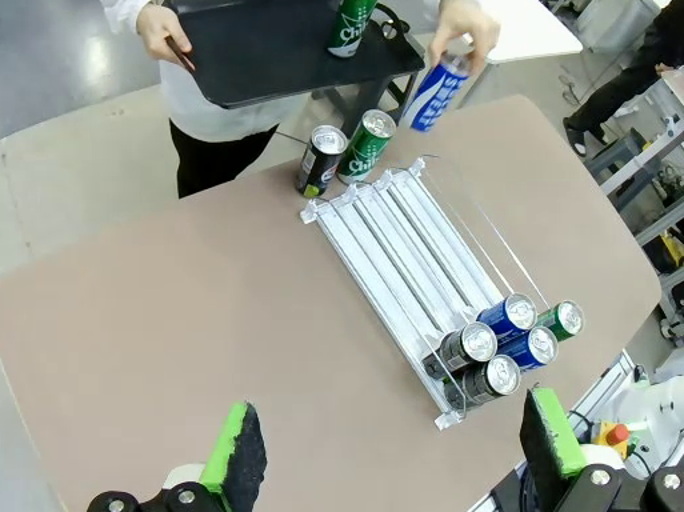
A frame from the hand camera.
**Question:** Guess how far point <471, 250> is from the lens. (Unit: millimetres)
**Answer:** approximately 805 millimetres

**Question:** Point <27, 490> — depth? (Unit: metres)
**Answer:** approximately 1.077 metres

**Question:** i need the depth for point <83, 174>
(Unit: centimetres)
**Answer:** approximately 157.1 centimetres

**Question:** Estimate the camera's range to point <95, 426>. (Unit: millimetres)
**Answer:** approximately 510 millimetres

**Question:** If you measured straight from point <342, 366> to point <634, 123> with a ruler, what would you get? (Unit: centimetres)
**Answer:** approximately 340.3 centimetres

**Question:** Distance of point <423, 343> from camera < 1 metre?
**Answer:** yes

